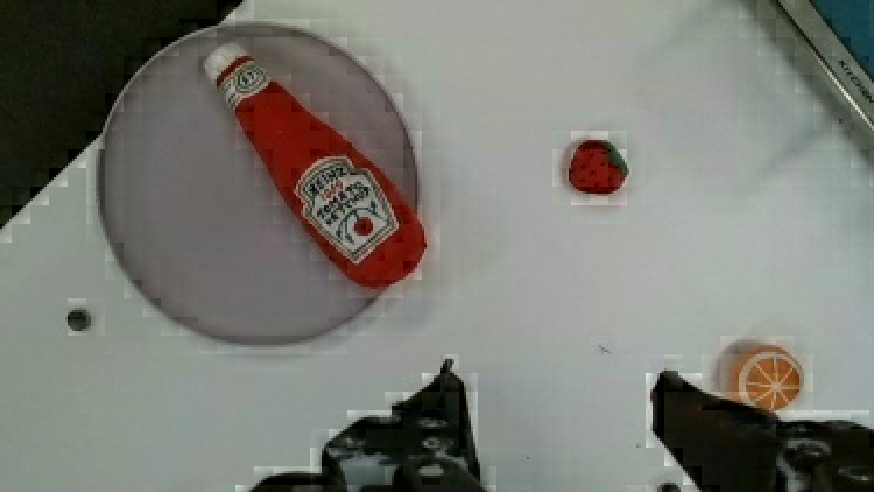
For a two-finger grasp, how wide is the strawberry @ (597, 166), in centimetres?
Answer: 4.3 centimetres
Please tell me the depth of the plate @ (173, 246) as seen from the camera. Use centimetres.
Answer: 53.0 centimetres
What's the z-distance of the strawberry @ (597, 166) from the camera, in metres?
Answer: 0.557 metres
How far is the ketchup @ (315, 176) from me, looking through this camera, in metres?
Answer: 0.473 metres
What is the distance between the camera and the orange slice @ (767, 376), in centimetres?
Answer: 56.0 centimetres
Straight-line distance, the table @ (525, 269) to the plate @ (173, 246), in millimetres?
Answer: 266 millimetres
